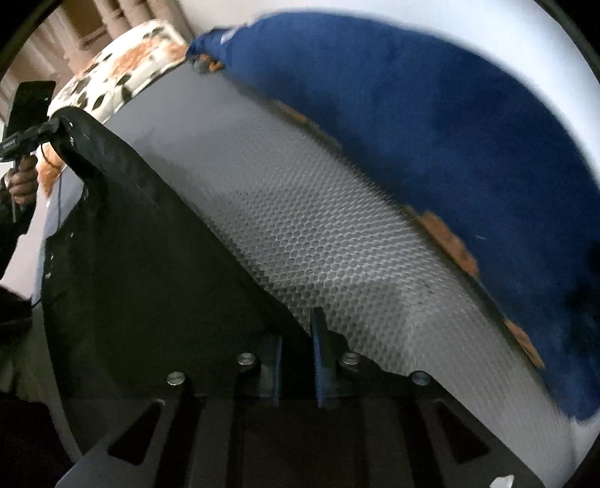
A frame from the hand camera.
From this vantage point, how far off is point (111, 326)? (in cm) 14.8
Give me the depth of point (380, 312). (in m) 0.139
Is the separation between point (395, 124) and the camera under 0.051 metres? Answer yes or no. no
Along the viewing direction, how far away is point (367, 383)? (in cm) 6.9
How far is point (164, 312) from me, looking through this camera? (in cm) 15.3
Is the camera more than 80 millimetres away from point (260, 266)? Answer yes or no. yes
